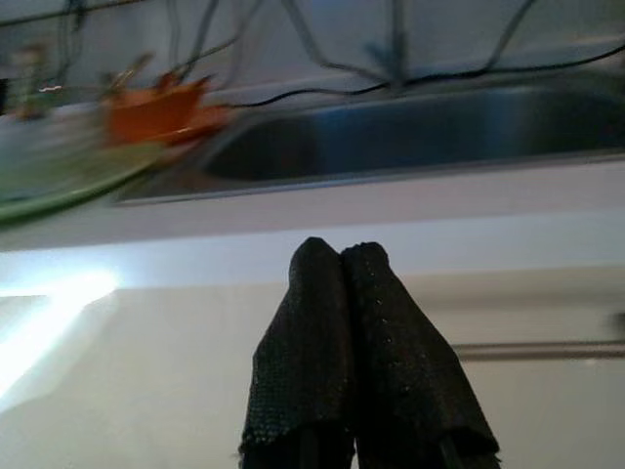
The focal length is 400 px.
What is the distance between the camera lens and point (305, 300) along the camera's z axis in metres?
0.07

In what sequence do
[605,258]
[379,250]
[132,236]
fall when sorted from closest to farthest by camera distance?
[379,250] < [605,258] < [132,236]

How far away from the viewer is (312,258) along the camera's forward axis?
3.34 inches

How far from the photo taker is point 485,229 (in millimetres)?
211

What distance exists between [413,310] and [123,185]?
34.0 cm

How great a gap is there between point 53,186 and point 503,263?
36.0 cm

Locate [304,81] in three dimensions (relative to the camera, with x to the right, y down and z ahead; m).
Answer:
(-0.011, -0.264, 0.698)

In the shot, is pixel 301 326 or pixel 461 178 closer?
pixel 301 326

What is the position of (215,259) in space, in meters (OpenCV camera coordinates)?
(-0.058, 0.018, 0.238)

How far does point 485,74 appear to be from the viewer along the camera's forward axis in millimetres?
650

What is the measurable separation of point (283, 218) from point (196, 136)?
1.109 feet

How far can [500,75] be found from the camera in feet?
2.10

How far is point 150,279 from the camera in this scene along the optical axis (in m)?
0.25

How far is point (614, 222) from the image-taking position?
20.1 cm

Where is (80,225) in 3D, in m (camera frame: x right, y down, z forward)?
(-0.167, -0.003, 0.284)

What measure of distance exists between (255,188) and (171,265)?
0.298 ft

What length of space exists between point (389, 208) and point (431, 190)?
36 mm

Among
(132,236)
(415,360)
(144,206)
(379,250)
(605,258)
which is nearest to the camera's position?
(415,360)

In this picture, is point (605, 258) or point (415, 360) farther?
point (605, 258)

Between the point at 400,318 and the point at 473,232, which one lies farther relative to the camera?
the point at 473,232

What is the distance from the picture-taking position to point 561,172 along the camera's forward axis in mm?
248

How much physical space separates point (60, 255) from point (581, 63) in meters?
0.76

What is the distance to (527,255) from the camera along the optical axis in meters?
0.21
